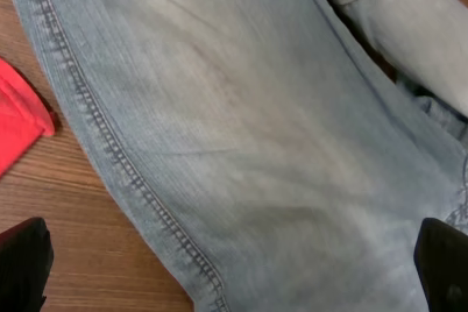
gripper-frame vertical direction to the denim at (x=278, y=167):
down
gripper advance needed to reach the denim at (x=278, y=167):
17cm
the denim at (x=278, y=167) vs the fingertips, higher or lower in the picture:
higher
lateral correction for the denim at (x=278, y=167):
right
